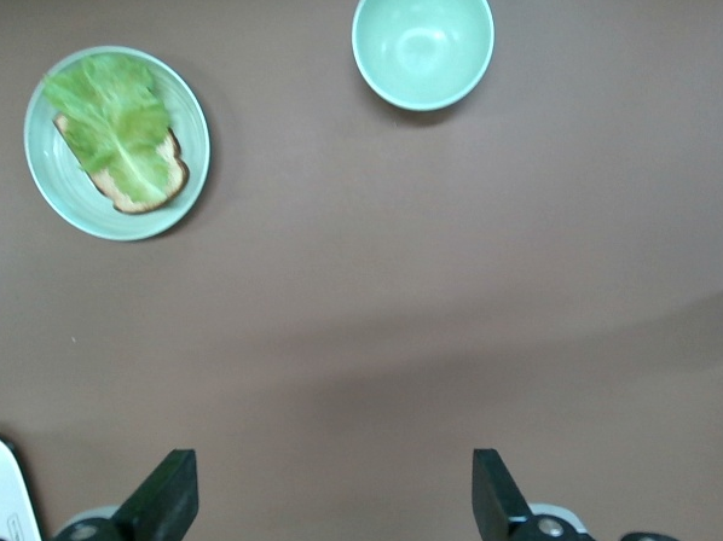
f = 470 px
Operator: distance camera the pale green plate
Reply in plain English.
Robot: The camera sees the pale green plate at a depth of 51.4 cm.
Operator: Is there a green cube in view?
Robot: No
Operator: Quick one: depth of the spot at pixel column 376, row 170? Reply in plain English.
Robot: The spot at pixel column 376, row 170 is at a depth of 51.5 cm.
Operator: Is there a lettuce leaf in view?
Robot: Yes
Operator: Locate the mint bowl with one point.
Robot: column 423, row 46
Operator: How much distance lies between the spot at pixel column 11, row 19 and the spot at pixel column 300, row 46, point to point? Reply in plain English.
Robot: From the spot at pixel column 11, row 19 to the spot at pixel column 300, row 46 it is 31.5 cm.
